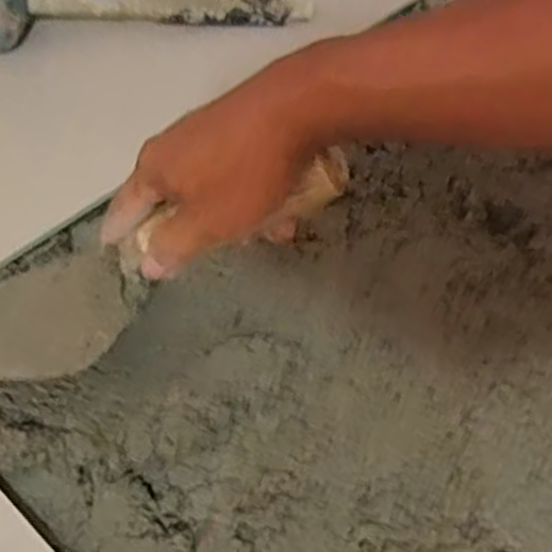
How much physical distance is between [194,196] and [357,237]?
232 mm

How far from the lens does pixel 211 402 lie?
460 millimetres

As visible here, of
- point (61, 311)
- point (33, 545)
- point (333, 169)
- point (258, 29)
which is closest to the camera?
point (333, 169)

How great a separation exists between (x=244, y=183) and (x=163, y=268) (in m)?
0.077

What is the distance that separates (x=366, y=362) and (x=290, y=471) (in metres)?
0.089

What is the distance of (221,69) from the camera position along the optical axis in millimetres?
708

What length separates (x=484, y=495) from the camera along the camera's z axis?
442 millimetres

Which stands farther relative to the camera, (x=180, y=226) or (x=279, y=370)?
(x=279, y=370)

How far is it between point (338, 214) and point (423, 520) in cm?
22.5

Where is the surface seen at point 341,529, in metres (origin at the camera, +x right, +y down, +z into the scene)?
(0.037, 0.143, 0.435)

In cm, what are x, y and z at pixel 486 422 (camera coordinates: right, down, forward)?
(12.7, 8.9, 46.5)

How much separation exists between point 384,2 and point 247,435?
51.2 centimetres

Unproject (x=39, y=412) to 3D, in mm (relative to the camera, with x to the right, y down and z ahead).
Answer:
(-142, 82, 460)

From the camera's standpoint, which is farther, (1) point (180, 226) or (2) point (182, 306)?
(2) point (182, 306)

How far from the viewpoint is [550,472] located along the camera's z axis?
0.450 m

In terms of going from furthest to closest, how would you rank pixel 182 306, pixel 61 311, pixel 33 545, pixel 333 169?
pixel 182 306 > pixel 61 311 > pixel 33 545 > pixel 333 169

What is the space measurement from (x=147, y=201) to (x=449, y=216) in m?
0.281

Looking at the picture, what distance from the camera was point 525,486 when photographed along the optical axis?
1.458 feet

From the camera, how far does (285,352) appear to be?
485 mm

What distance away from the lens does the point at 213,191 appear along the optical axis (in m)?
0.342

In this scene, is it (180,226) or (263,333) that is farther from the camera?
(263,333)

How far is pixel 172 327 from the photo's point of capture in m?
0.502

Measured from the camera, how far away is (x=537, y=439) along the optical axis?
0.462 meters
